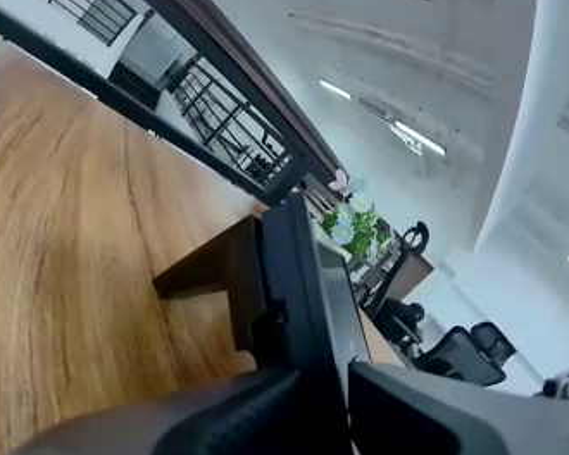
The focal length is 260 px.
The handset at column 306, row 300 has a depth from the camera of 0.4 feet.
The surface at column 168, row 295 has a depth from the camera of 0.6 feet.
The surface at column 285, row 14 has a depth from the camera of 15.0 feet.
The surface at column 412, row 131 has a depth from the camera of 13.3 feet.
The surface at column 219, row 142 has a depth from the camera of 12.6 feet.
